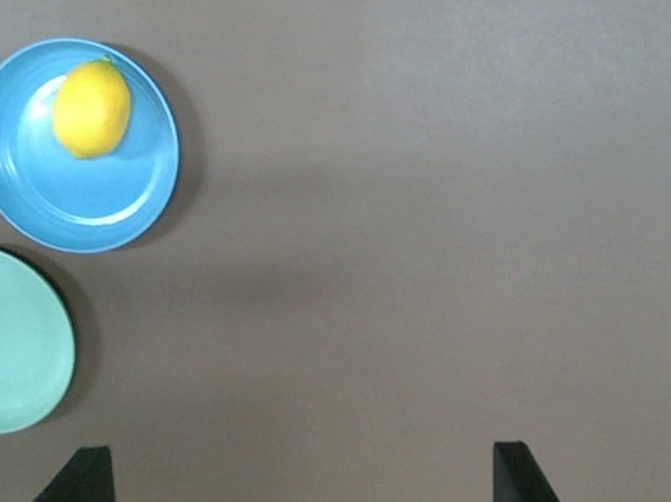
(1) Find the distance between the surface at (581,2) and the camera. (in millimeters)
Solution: 544 mm
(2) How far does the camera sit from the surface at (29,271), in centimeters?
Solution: 63.3 cm
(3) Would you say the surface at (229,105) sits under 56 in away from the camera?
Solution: Yes
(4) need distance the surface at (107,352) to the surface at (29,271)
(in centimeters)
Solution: 11.3 cm
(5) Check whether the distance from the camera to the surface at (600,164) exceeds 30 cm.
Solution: Yes
